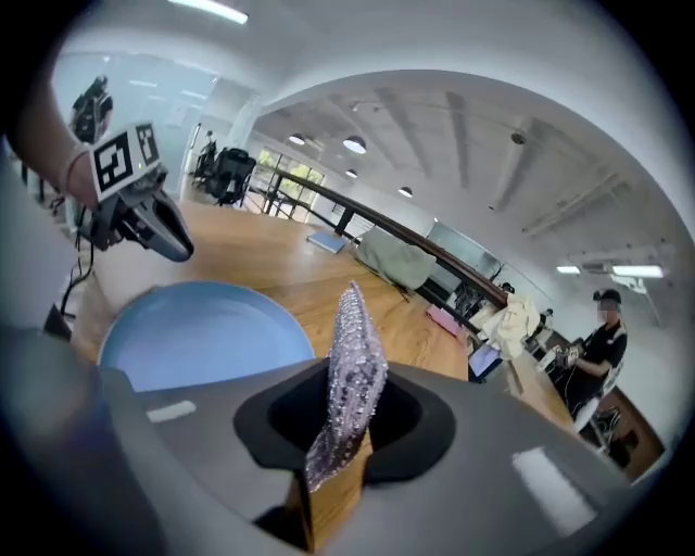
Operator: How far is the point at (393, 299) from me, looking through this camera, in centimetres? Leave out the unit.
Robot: 56.2
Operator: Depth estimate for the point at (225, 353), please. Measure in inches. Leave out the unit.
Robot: 6.5
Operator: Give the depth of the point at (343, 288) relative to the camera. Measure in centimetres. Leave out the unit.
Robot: 46.1
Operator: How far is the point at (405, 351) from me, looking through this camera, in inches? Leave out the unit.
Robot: 13.5
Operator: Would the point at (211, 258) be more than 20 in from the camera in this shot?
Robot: no
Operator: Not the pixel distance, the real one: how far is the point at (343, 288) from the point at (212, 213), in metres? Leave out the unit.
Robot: 0.529
